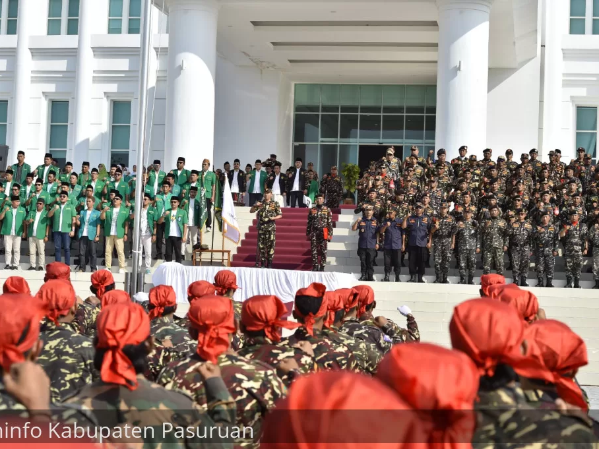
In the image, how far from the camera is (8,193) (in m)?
19.2

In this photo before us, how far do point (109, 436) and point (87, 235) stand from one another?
615 inches

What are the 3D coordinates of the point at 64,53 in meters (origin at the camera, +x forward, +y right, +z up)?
(29.51, -8.74, 6.35)

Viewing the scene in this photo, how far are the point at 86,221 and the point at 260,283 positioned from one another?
5.11m

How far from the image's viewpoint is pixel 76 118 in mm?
28656

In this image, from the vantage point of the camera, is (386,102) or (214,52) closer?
(214,52)

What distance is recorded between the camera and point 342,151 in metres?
30.6

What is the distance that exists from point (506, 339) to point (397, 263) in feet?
45.9

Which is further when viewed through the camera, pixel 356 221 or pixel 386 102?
pixel 386 102

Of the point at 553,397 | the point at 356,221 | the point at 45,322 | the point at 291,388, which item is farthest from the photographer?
the point at 356,221

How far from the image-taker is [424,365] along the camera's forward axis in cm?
180

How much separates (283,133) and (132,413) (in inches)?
1073

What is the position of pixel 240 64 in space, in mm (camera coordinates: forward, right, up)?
(29261, -2172, 5873)

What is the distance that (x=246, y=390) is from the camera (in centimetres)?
387

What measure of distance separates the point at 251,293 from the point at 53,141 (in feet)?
56.3

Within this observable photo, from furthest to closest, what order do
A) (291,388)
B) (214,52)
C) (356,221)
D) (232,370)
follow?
(214,52), (356,221), (232,370), (291,388)

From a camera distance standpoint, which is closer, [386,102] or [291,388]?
[291,388]

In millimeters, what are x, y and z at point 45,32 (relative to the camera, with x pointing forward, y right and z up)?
(29891, -9580, 7232)

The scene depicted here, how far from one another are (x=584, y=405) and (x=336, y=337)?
252cm

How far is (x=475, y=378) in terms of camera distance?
188 cm

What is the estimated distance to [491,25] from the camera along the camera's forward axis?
23.9m

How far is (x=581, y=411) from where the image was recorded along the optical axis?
307 centimetres

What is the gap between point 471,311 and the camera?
284 centimetres
